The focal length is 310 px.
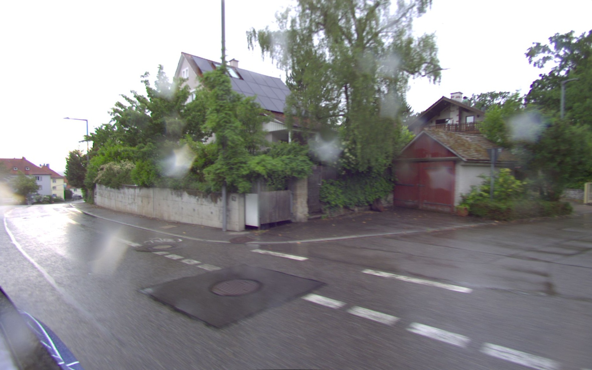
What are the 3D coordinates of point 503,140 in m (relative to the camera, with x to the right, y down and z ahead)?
(11.13, -2.21, 16.13)

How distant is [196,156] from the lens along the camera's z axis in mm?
12350

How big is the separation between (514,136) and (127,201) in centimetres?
1979

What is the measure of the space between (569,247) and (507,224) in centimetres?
521

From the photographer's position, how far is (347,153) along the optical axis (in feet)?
39.2

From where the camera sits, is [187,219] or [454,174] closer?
[187,219]

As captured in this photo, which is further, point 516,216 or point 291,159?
point 516,216

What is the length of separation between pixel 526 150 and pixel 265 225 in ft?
50.5

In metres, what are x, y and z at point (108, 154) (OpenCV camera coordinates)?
(-13.07, -2.01, 21.98)

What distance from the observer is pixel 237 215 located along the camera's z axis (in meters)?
9.82

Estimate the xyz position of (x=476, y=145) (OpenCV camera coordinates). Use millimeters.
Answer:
(8887, -1809, 14783)

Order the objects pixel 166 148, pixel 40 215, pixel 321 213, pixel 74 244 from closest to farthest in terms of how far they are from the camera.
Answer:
pixel 74 244
pixel 321 213
pixel 166 148
pixel 40 215

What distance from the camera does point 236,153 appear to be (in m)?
9.69

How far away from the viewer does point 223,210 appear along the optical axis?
1010 centimetres

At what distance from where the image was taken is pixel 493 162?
489 inches

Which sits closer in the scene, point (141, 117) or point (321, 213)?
point (321, 213)

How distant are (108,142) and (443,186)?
2255 cm

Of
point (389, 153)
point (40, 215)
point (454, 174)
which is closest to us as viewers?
point (389, 153)

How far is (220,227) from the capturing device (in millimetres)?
10530

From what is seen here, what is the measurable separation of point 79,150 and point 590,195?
142ft

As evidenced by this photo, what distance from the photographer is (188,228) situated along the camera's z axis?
1129cm

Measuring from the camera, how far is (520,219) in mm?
12154

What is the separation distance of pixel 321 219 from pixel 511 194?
773cm
